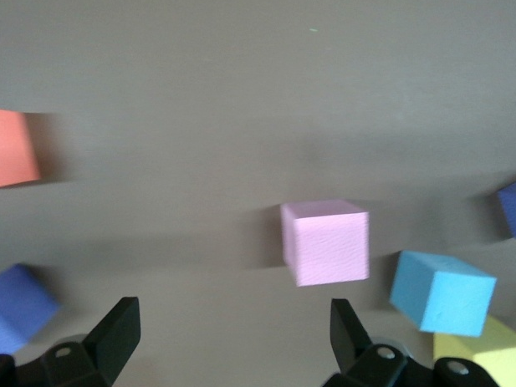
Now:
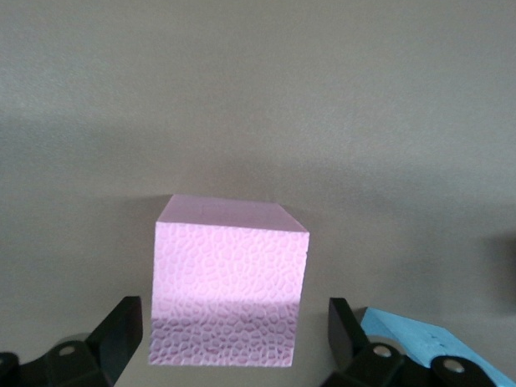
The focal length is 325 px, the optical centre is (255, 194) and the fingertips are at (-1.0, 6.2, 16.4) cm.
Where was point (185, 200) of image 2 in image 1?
[293, 205]
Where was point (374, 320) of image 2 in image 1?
[407, 257]
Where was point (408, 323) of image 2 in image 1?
[429, 255]
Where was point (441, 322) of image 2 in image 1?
[450, 252]
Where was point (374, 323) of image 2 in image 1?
[407, 259]
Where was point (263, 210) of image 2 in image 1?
[335, 204]
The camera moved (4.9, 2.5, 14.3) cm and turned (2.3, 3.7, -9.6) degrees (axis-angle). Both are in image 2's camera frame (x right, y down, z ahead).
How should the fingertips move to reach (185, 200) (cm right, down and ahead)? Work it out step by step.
Same point in image 1: (293, 205)
Lens distortion: small
Without the rotation = (293, 205) rotated by (-2.3, -3.7, 9.6) degrees = (269, 222)
Parallax in x = 269 - 185 = 84 px
Pixels from centre = 269 - 255 = 14 px
Depth = (focal length × move right - pixels from centre × move ahead) / parallax = (325 × 4.9 - 14 × 14.3) / 84 = (1592.5 - 200.2) / 84 = 1392.3 / 84 = 16.6 cm
Right of the camera = (x - centre x) × depth / focal length = (185 - 255) × 16.6 / 325 = -3.6 cm
Down from the camera = (y - centre y) × depth / focal length = (200 - 194) × 16.6 / 325 = 0.3 cm
Offset = (right, down, depth) - fingertips = (-3.6, 0.3, 16.6) - (-1.0, 6.2, 16.4) = (-2.6, -5.9, 0.2) cm
Would the fingertips close on that exact spot? no
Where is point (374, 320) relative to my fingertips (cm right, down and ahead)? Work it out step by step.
Same point in image 1: (407, 257)
Lens distortion: small
Without the rotation = (407, 257) rotated by (-2.3, -3.7, 9.6) degrees = (370, 291)
Parallax in y = 291 - 320 = -29 px
Pixels from centre = 291 - 194 = 97 px
Depth = (focal length × move down - pixels from centre × move ahead) / parallax = (325 × 2.5 - 97 × 14.3) / (-29) = (812.5 - 1387.1) / (-29) = -574.6 / (-29) = 19.8 cm
Right of the camera = (x - centre x) × depth / focal length = (374 - 255) × 19.8 / 325 = 7.2 cm
Down from the camera = (y - centre y) × depth / focal length = (320 - 194) × 19.8 / 325 = 7.7 cm
Offset = (right, down, depth) - fingertips = (7.2, 7.7, 19.8) - (-1.0, 6.2, 16.4) = (8.2, 1.5, 3.4) cm
Would the fingertips close on that exact spot? no
